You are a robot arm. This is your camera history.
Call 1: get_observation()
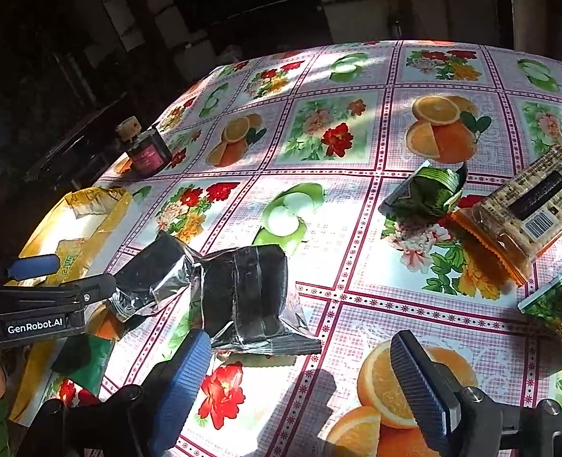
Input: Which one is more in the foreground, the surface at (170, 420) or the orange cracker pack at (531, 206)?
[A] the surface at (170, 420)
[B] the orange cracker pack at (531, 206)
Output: A
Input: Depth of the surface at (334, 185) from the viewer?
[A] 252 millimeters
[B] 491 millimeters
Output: A
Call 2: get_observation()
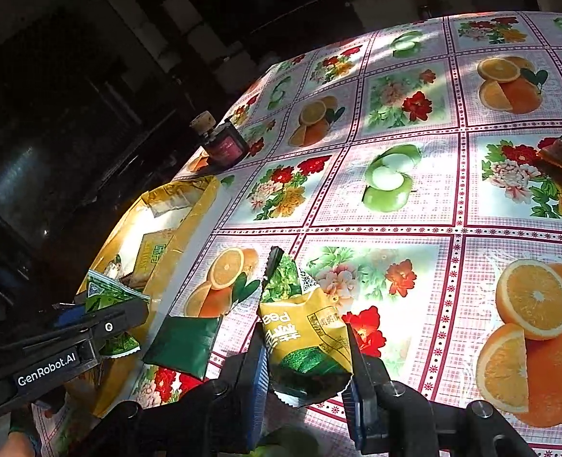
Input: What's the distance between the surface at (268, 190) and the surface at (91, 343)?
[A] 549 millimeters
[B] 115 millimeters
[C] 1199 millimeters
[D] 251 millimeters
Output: D
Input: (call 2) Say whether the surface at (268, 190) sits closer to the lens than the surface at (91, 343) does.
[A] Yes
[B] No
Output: B
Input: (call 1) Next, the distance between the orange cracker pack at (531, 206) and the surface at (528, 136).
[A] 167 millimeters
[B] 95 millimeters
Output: B
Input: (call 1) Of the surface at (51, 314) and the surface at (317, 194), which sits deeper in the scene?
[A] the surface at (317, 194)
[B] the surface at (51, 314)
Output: A
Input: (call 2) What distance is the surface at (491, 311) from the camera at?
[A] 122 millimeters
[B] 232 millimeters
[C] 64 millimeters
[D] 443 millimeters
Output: A
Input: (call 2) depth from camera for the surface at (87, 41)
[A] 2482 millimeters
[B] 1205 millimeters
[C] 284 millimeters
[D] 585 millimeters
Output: A
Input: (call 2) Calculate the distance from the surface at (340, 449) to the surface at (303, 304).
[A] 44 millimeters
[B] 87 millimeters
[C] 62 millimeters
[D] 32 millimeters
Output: B
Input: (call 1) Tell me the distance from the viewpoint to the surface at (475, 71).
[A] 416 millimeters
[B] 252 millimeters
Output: B
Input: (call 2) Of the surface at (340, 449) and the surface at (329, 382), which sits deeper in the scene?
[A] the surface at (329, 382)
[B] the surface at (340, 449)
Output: B
